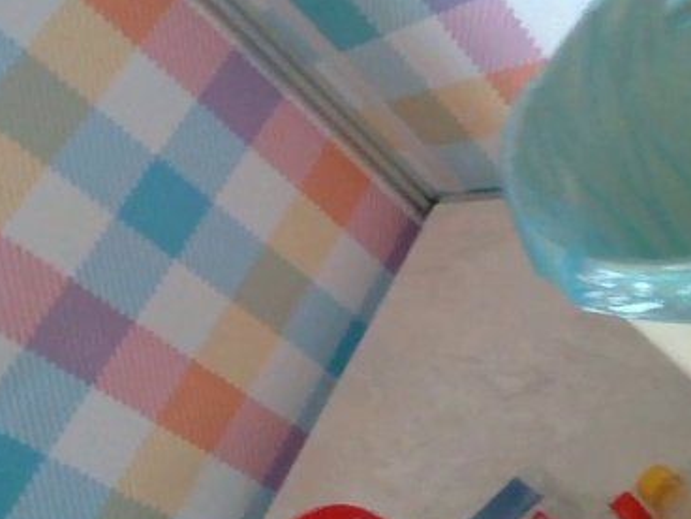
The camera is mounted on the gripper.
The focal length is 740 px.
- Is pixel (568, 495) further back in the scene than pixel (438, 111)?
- nope
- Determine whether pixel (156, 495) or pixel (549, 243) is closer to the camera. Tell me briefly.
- Pixel (549, 243), by the look of it.
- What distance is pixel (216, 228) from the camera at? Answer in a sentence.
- The depth is 92.4 cm.
